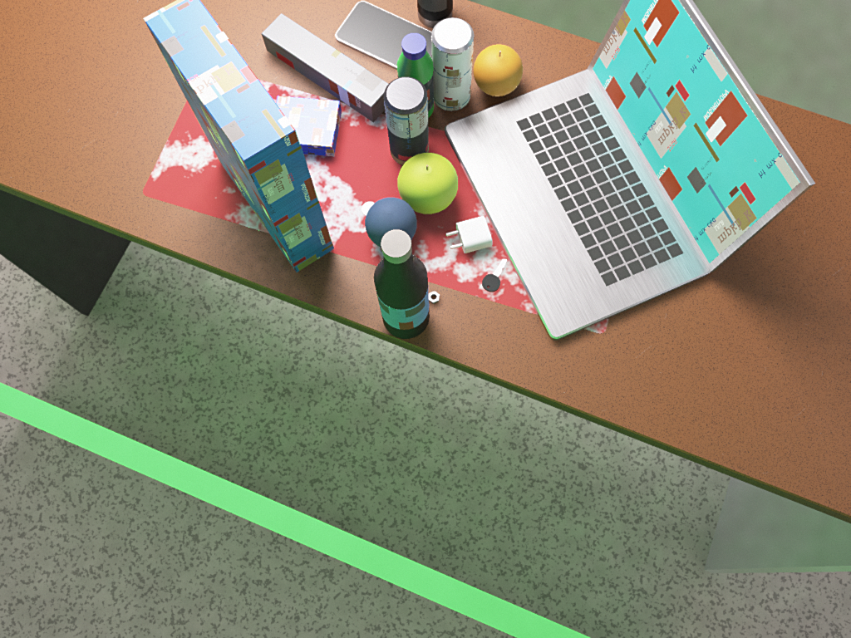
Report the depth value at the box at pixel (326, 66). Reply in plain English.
From where the picture was taken, the box at pixel (326, 66) is about 107.4 cm away.
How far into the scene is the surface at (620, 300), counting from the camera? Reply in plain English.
The distance between the lens and the surface at (620, 300) is 98.8 cm.
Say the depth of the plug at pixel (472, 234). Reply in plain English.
From where the picture was taken, the plug at pixel (472, 234) is about 100.9 cm away.
